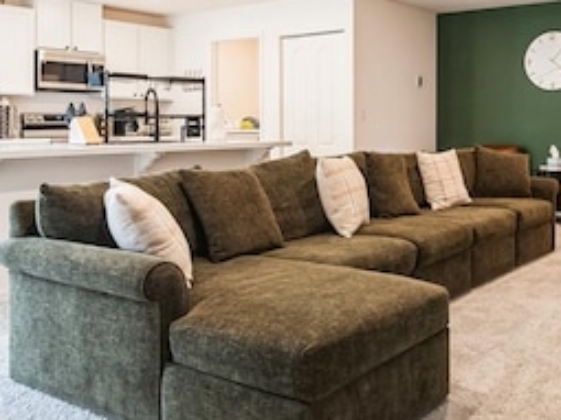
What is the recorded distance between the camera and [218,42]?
831 cm

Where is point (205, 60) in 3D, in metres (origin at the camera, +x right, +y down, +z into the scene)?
(-0.93, -1.94, 8.38)

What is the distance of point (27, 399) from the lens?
9.60 feet

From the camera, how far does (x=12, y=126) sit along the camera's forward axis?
7.36m

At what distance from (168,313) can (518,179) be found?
3.75 metres

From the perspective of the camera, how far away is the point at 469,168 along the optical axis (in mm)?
5275

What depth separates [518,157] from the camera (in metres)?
5.29

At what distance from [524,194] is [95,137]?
338cm

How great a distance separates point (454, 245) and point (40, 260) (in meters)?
2.30

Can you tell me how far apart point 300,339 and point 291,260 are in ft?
3.65

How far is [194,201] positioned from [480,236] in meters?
1.98

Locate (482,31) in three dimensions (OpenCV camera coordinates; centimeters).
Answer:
(251, -220, 755)

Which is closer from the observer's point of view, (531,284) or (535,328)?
(535,328)

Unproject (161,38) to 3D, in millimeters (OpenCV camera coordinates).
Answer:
(-1515, -2274, 8596)

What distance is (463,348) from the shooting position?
3.19 meters

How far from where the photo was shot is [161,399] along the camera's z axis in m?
2.42

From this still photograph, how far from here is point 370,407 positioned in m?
2.24

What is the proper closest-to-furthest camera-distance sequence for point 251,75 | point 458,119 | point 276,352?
point 276,352 < point 458,119 < point 251,75

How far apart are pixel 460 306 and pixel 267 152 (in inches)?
97.8

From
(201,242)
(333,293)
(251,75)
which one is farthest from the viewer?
(251,75)

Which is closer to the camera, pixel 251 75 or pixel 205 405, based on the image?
pixel 205 405

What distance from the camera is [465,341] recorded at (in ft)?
10.8

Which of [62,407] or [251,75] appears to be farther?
[251,75]
